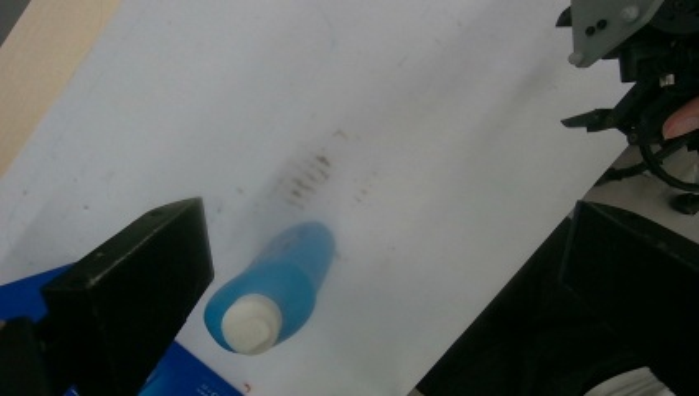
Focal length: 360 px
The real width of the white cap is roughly 3 cm.
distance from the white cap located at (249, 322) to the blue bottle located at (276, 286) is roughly 3 cm
